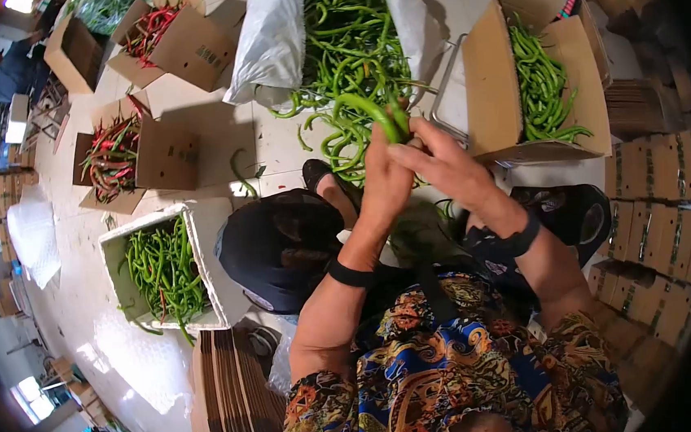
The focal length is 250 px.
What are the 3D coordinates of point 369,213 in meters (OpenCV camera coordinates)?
(0.027, -0.003, 0.283)

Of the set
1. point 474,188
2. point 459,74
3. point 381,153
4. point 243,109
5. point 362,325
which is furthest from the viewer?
point 243,109

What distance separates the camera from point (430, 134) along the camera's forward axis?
259 millimetres

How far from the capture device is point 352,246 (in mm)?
295

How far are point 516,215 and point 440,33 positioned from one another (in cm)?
74.1

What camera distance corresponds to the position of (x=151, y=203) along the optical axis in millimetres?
790

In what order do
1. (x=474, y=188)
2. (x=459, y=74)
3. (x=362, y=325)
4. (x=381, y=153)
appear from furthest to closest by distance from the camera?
(x=459, y=74), (x=362, y=325), (x=381, y=153), (x=474, y=188)

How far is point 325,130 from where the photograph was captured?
0.700 metres

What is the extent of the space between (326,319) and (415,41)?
68.5 centimetres

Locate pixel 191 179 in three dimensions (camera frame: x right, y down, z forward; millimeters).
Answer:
(-523, -116, 725)

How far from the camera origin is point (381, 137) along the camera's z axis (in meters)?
0.275

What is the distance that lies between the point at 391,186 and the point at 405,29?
21.35 inches

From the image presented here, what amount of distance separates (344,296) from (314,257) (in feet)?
0.221

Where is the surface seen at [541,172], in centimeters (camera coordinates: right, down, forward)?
(64.7, -12.8, 62.7)

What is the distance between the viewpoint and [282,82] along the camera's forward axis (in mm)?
571

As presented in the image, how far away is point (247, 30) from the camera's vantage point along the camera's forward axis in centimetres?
44.1

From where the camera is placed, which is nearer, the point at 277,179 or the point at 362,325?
the point at 362,325

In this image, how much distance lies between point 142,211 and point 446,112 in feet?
3.814

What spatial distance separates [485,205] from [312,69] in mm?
657

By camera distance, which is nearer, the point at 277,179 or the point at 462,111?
the point at 462,111

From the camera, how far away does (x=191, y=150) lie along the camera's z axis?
0.706 meters

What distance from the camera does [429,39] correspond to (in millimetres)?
574

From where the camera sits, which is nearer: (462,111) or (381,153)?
(381,153)
